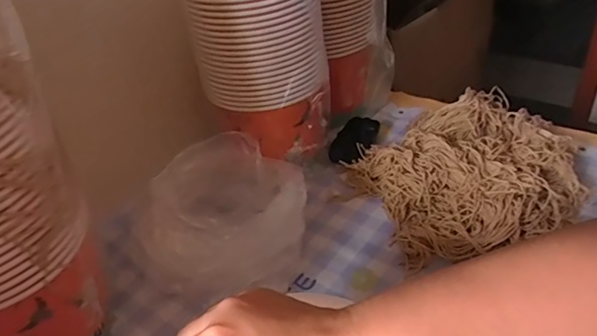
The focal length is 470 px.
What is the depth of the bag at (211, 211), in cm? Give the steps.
Edge pixels: (137, 220), (304, 220)
Physical size ≈ 19.6 cm
Size in pixels = 304 - 137 = 167 px
Distance from the camera = focal length · physical size / size in pixels = 470 · 19.6 / 167 = 55.2 cm
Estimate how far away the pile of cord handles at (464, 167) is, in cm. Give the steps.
Edge pixels: (392, 241), (577, 145)
Physical size ≈ 26.7 cm
Size in pixels = √((577 - 392)² + (241 - 145)²) = 208 px
Distance from the camera = focal length · physical size / size in pixels = 470 · 26.7 / 208 = 60.3 cm
